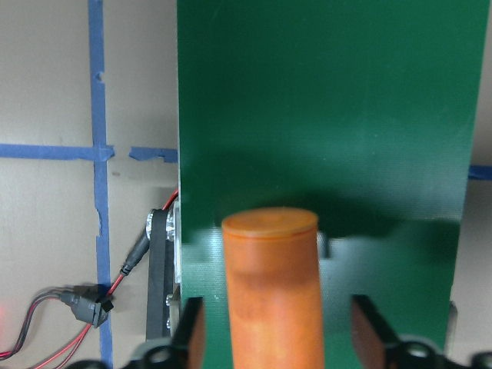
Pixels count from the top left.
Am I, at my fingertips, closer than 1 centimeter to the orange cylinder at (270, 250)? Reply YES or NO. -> NO
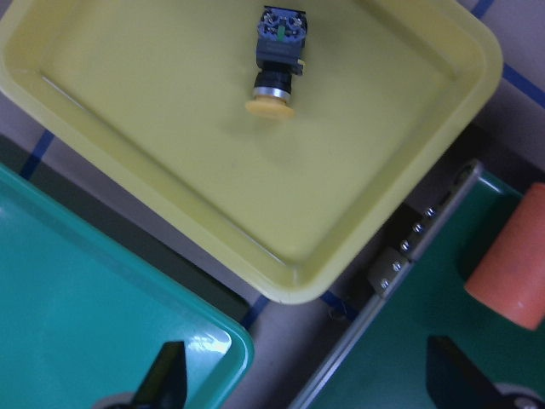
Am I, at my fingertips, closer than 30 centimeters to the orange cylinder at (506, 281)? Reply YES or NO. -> YES
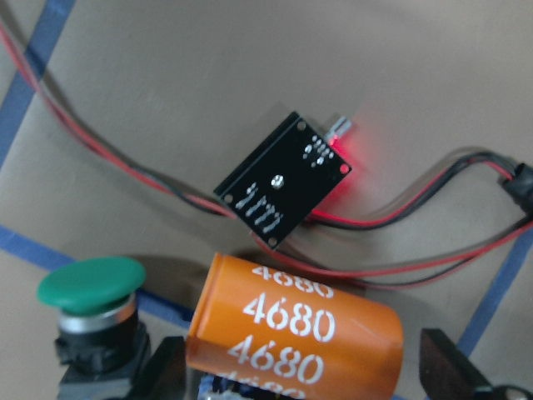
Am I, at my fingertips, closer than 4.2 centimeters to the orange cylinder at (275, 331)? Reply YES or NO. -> YES
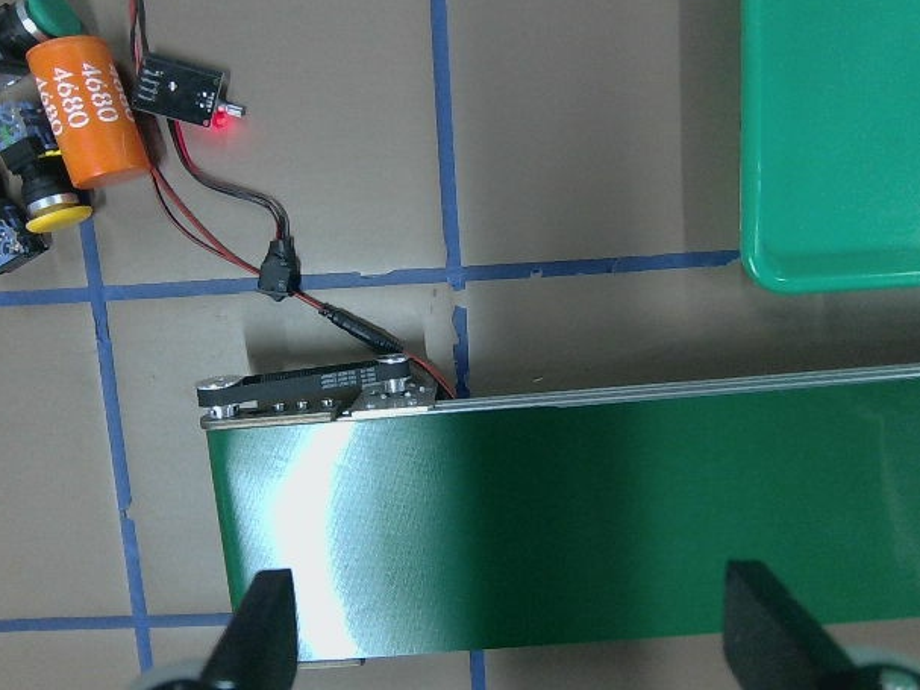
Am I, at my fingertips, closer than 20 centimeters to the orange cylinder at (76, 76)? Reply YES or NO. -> NO
